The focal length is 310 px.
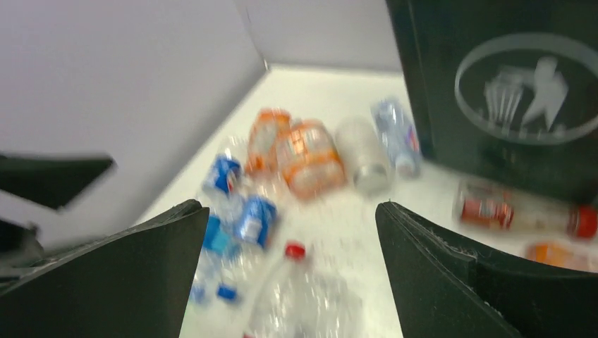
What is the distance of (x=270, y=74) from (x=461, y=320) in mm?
887

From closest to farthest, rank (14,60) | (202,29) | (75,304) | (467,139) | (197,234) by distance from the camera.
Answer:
(75,304)
(197,234)
(467,139)
(14,60)
(202,29)

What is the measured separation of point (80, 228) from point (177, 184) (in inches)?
8.43

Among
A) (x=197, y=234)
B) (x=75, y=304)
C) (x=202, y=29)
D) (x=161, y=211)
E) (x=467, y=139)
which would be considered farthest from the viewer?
(x=202, y=29)

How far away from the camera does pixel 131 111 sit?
669mm

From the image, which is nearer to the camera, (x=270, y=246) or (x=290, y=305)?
(x=290, y=305)

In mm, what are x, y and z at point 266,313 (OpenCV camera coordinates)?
(-44, 212, 444)

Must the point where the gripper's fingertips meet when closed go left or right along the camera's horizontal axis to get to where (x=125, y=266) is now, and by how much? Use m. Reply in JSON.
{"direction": "left", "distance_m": 0.042}

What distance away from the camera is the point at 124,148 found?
26.60 inches

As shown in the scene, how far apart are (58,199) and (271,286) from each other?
0.301m

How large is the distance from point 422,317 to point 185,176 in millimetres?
712

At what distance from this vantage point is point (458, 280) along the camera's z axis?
7.6cm

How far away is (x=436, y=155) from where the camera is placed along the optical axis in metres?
0.478

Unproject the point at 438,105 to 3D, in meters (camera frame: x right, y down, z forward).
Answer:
(0.179, -0.080, 0.383)

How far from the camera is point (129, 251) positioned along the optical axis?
83mm

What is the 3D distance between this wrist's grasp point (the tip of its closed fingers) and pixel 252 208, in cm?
38.1

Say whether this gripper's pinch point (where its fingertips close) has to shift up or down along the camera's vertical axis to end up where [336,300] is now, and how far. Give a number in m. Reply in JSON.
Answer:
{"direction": "down", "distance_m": 0.168}

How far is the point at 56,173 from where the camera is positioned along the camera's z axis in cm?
24.7

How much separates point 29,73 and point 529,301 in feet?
2.342

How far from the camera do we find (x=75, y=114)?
589 millimetres

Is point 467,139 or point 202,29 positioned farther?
point 202,29

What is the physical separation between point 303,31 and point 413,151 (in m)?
0.433

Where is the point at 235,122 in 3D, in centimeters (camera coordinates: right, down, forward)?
(-16.0, -12.0, 80.6)

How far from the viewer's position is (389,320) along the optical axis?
392 millimetres

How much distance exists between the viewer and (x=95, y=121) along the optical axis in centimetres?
61.9

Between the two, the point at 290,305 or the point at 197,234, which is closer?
the point at 197,234

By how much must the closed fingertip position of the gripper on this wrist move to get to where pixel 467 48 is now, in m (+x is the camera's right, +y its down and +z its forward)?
(0.170, -0.135, 0.147)
